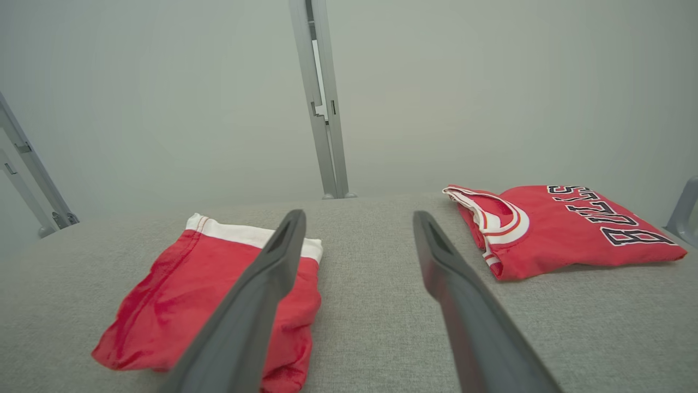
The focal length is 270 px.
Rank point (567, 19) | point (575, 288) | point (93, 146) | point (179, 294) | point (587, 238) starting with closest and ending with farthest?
point (179, 294), point (575, 288), point (587, 238), point (567, 19), point (93, 146)

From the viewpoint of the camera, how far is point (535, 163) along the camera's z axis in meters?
0.697

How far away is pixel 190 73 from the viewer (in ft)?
2.236

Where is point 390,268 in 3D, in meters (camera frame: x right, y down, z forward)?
(0.046, 0.079, 0.292)

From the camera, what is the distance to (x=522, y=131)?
2.181 ft

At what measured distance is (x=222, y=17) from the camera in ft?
2.021

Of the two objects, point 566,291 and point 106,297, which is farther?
point 106,297

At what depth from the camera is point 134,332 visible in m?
0.195

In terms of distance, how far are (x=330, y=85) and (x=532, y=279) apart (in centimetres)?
58.0

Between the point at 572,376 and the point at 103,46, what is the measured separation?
1.065 m

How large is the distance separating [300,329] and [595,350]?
0.742ft

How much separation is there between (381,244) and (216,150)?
0.635 meters

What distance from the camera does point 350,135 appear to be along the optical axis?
0.713m

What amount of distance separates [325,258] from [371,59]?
1.660 ft

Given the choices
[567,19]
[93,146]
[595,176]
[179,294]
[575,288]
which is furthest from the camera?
[93,146]

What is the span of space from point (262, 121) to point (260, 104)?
45 mm

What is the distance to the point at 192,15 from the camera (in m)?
0.619

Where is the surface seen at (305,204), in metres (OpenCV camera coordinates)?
(-0.073, 0.015, 0.471)

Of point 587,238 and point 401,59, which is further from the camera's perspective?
point 401,59

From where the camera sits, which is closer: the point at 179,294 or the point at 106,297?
the point at 179,294

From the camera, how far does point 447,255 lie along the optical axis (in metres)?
0.081

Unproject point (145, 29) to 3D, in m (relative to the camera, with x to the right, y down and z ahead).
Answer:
(-0.500, -0.413, 0.641)

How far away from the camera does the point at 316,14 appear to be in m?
0.598
